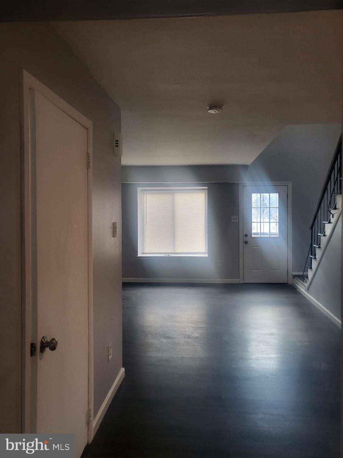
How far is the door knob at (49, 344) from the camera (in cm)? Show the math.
Edges: (39, 344), (57, 344)
Real size ≈ 8.1 cm
Size in the image = 57 − 39 = 18 px
Focal length ≈ 340 px
Distance from the camera = focal length × real size ÷ size in the image = 340 × 8.1 ÷ 18 = 153.0 cm
